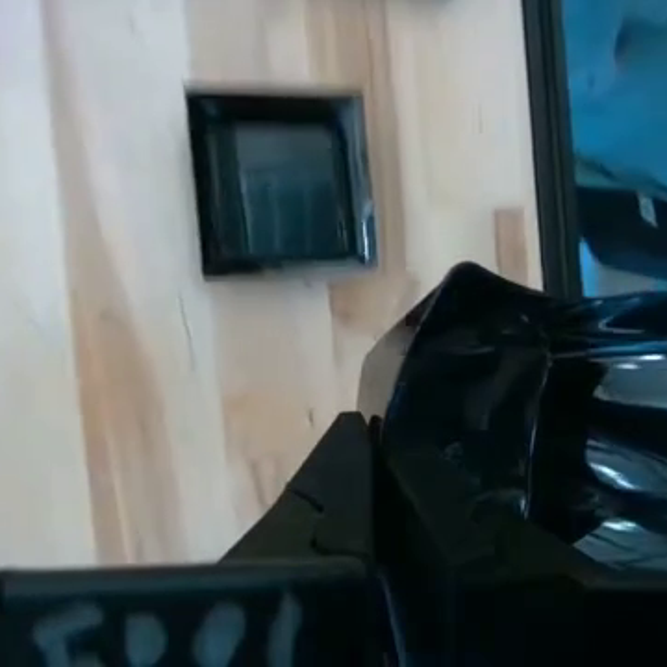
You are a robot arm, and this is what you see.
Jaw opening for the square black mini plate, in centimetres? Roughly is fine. About 6 cm.
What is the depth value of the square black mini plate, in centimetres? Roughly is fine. About 21 cm.
